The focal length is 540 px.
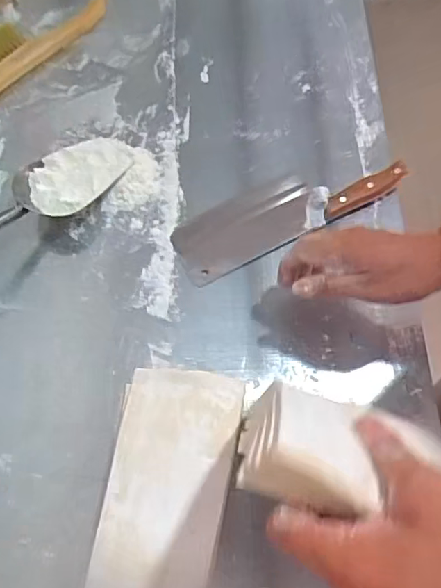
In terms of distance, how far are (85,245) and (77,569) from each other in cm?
37.4

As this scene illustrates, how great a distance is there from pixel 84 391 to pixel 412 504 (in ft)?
1.406

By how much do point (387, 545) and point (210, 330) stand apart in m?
0.404

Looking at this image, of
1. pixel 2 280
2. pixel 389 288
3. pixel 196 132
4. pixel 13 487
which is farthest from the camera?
pixel 196 132

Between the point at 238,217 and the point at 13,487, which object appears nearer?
the point at 13,487

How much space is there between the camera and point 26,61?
0.807 meters

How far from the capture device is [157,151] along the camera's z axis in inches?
29.35

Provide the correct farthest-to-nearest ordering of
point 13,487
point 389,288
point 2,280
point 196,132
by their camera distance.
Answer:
point 196,132 → point 2,280 → point 13,487 → point 389,288

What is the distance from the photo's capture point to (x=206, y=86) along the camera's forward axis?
0.799 m

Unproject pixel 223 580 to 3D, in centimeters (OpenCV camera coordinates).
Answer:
(0.2, 27.5, 51.4)

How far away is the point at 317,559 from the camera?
27.1 cm

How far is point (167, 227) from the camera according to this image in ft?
2.289

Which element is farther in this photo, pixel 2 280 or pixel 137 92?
pixel 137 92

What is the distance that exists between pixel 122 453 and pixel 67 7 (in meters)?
0.727

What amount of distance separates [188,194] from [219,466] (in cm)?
35.0

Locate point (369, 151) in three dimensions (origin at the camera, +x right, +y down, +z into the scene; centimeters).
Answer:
(19.8, -18.9, 74.1)

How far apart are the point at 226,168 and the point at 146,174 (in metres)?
0.108

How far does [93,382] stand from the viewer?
614mm

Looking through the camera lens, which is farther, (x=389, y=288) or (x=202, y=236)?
(x=202, y=236)

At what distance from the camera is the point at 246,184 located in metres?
0.727

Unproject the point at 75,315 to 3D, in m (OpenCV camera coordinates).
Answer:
(-0.175, 0.025, 0.646)

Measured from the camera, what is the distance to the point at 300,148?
0.751 m

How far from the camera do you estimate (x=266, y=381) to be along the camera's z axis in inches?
24.16
